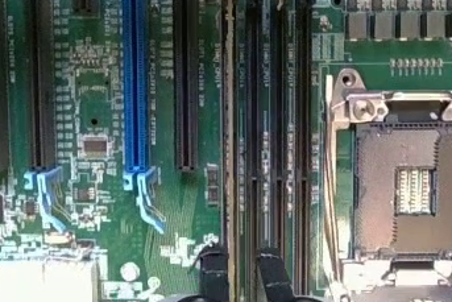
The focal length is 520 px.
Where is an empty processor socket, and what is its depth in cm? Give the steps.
Location: (417, 190)
Edge pixels: (413, 258), (415, 124)
Span in pixels = √((415 - 413)² + (258 - 124)²) = 134 px
Physical span ≈ 5.6 cm
Distance from the camera = focal length · physical span / span in pixels = 520 · 5.6 / 134 = 21.7 cm
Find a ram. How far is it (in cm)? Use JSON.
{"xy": [229, 140], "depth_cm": 21.8}
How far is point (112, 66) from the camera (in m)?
0.220
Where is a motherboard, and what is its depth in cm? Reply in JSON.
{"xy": [92, 98], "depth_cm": 22.1}
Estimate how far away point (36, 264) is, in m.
0.221
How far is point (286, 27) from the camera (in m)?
0.212
